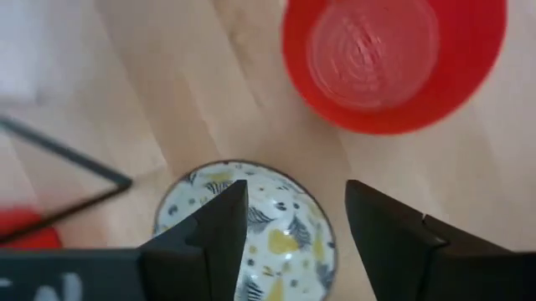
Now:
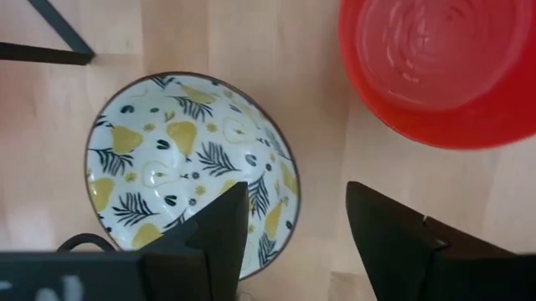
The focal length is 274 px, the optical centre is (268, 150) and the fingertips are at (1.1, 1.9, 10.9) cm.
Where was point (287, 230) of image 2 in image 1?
[331, 250]
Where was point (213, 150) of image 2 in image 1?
[249, 212]
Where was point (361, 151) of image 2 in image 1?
[366, 165]
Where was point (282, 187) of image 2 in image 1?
[313, 218]
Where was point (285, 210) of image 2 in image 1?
[323, 237]
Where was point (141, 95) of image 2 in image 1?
[179, 195]
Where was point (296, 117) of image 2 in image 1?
[300, 157]
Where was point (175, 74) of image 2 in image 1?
[197, 169]
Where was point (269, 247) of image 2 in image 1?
[323, 270]
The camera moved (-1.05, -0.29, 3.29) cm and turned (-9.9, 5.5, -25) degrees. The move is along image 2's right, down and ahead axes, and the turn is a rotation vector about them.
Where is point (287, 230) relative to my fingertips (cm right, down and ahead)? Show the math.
Match in image 1: (331, 250)
Lens distortion: small
Corrected for the turn = (331, 250) rotated by (9.9, -5.5, 25) degrees = (267, 210)
Shift in x = 267 − 287 = -20 px
Pixels from centre = 267 − 268 = -1 px
Depth = (focal length × move right − pixels from centre × move ahead) / shift = (274 × (-1.05) − (-1) × 3.29) / (-20) = (-287.7 − (-3.29)) / (-20) = -284.41 / (-20) = 14.2 cm
Right of the camera = (x − centre x) × depth / focal length = (287 − 268) × 14.2 / 274 = 1.0 cm
Down from the camera = (y − centre y) × depth / focal length = (230 − 150) × 14.2 / 274 = 4.1 cm
From the fingertips = (right, down, depth) − fingertips = (1.0, 4.1, 14.2) − (1.1, 1.9, 10.9) = (-0.1, 2.2, 3.3) cm
Between the fingers? no
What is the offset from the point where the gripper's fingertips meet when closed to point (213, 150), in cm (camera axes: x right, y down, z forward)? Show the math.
Match in image 1: (249, 212)
Lens distortion: small
Corrected for the turn = (249, 212) rotated by (9.9, -5.5, 25) degrees = (209, 146)
Shift in x = 209 − 213 = -4 px, too small to triangulate
Depth ≈ 18.1 cm
Right of the camera = (x − centre x) × depth / focal length = (213 − 268) × 18.1 / 274 = -3.6 cm
Down from the camera = (y − centre y) × depth / focal length = (150 − 150) × 18.1 / 274 = 0.0 cm
From the fingertips = (right, down, depth) − fingertips = (-3.6, 0.0, 18.1) − (1.1, 1.9, 10.9) = (-4.7, -1.9, 7.2) cm
Between the fingers? no
